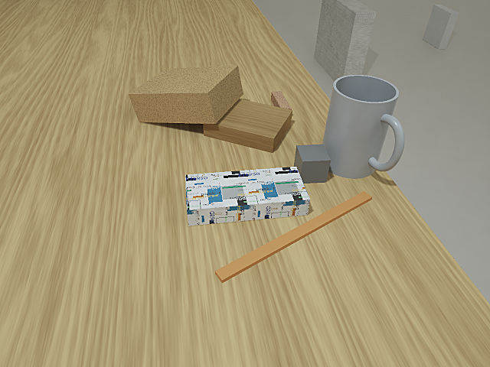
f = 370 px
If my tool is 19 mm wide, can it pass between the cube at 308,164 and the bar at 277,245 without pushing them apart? yes
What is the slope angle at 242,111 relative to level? 0°
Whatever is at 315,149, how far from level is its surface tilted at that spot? 0°
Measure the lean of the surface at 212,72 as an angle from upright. 77°
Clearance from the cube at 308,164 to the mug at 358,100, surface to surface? 5 mm
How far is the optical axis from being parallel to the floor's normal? 50°
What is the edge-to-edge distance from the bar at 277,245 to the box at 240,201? 10 mm
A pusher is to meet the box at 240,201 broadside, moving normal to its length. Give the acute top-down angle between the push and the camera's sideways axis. 80°
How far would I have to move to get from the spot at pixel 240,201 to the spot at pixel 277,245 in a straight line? 61 mm
